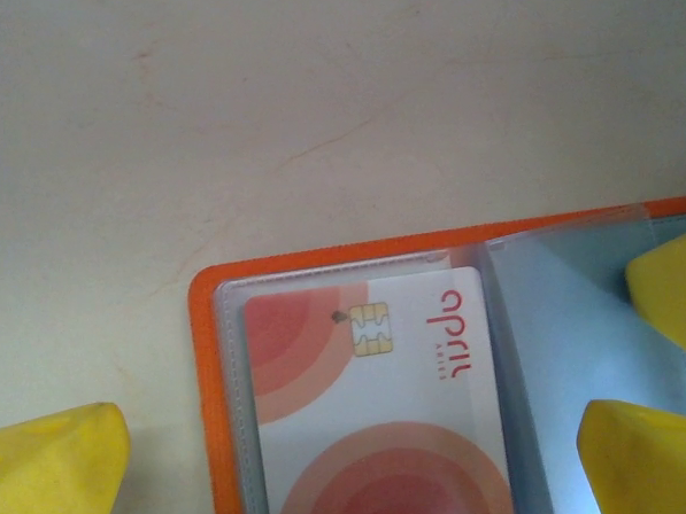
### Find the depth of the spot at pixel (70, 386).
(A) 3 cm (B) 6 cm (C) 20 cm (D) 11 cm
D

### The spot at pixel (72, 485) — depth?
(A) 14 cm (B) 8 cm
B

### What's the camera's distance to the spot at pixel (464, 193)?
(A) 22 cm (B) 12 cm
B

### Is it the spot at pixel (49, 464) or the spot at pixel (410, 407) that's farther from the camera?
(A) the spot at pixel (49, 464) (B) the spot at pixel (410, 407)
B

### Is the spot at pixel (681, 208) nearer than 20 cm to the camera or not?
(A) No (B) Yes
B

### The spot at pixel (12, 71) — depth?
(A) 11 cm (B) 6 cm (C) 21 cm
A

